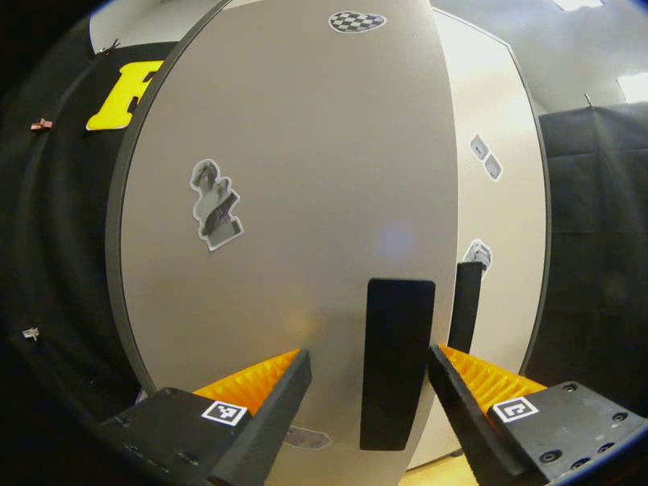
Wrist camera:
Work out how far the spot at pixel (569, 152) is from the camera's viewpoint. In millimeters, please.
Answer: 627 mm.
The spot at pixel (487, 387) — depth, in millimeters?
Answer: 77 mm.
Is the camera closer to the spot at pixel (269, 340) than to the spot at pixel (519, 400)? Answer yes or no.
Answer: No.
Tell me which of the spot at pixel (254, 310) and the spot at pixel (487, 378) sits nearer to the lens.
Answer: The spot at pixel (487, 378).
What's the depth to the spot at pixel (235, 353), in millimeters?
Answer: 146 mm.
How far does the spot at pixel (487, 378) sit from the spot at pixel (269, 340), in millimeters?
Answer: 124 mm.
